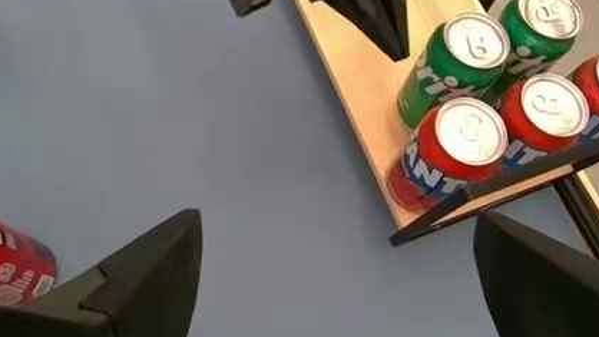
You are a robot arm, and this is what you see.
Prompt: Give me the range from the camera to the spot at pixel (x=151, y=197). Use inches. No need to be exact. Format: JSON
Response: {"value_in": 18}

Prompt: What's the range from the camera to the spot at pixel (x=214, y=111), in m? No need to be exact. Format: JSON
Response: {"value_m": 0.51}

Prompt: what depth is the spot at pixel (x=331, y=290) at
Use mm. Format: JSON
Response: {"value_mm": 453}

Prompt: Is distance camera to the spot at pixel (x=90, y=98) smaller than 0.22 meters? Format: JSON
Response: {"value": false}

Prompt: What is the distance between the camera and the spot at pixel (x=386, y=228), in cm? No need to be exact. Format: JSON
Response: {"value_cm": 48}

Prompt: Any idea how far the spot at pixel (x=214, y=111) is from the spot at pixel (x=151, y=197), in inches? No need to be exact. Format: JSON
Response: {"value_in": 5}

